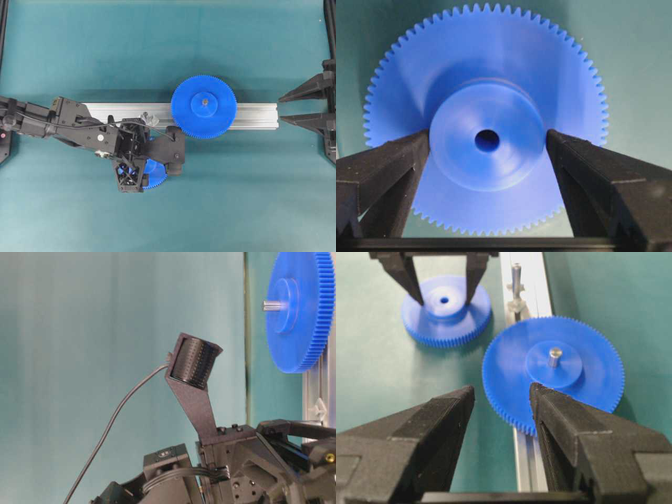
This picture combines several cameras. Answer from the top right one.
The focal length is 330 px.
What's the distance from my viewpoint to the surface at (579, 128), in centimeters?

18.1 centimeters.

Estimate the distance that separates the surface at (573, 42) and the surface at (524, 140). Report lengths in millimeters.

57 millimeters.

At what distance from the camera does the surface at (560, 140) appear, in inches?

5.6 inches.

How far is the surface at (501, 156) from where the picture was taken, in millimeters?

169 millimeters.

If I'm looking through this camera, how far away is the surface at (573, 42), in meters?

0.172 meters.

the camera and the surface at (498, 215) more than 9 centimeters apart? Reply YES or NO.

YES.

